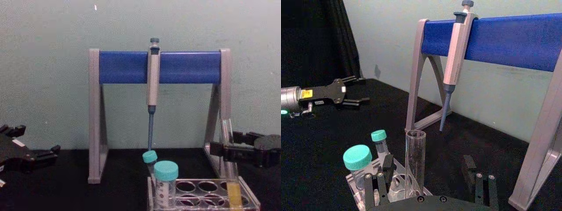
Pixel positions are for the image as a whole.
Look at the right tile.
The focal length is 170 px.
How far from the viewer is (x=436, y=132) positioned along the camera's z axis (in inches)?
18.25

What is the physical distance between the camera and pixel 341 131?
1.628 ft

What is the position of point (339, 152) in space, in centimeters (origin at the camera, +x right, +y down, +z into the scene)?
(-19.5, 11.2, 41.4)

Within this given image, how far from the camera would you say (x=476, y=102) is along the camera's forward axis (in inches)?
19.02

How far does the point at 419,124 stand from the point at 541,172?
0.29 meters

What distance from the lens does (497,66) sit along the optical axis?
401 millimetres

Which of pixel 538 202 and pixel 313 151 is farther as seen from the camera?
pixel 313 151

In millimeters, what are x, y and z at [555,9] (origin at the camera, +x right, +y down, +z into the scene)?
(228, -163, 290)

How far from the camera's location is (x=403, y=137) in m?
0.45

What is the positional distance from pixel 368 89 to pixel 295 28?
0.46m

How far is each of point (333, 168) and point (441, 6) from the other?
476 millimetres

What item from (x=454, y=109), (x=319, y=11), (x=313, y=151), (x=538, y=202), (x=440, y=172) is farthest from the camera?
(x=319, y=11)

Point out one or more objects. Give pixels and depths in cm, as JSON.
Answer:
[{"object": "test tube", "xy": [416, 163], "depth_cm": 15.4}]

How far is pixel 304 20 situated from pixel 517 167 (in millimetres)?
1039

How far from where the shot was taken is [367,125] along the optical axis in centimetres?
51.8

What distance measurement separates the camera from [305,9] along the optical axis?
814 mm

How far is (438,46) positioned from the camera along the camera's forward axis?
353mm

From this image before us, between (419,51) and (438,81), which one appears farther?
(438,81)
